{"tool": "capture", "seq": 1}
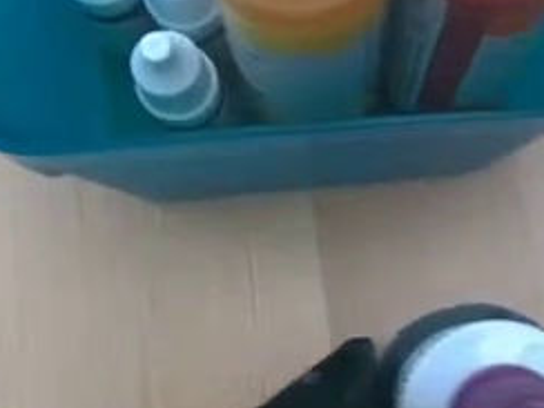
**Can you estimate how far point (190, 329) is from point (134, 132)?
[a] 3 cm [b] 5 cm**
[b]

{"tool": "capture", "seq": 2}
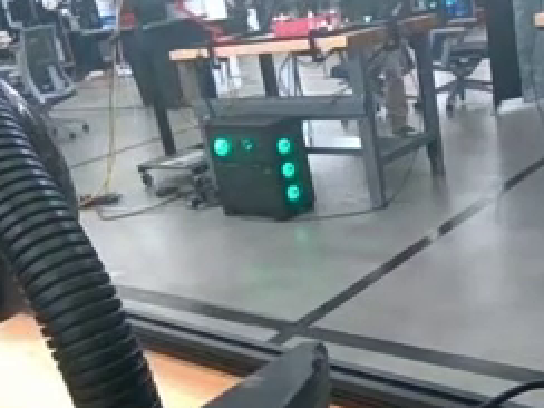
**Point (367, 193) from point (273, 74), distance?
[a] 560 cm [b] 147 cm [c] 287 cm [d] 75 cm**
[d]

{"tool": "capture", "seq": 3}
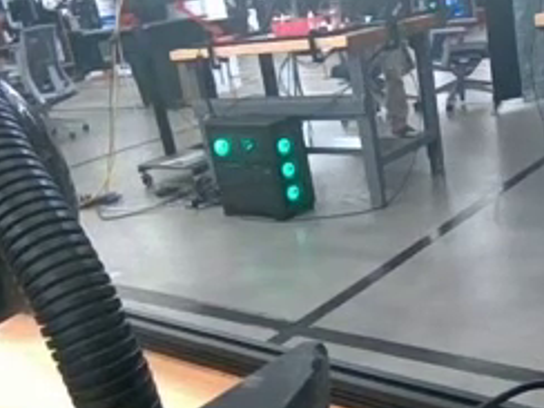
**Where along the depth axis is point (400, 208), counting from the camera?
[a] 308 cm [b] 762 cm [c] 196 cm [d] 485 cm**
[a]

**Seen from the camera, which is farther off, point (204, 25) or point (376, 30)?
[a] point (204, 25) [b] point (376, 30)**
[a]

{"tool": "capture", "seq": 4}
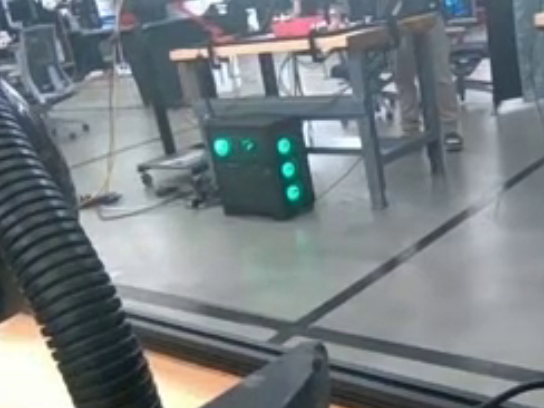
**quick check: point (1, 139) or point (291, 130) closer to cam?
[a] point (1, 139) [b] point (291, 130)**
[a]

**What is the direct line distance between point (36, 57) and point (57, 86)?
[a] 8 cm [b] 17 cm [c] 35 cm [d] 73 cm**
[b]

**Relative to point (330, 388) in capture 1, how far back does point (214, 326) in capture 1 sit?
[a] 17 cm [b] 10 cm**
[b]

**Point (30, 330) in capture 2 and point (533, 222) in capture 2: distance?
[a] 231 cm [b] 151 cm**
[a]

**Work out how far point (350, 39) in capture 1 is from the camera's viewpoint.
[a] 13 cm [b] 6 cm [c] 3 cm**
[a]

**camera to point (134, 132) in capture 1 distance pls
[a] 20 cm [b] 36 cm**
[a]

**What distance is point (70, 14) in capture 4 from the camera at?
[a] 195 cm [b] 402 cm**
[b]

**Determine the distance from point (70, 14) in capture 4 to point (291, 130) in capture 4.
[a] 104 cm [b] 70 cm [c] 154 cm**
[c]

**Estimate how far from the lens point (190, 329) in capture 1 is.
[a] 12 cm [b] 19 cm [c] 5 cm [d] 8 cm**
[b]

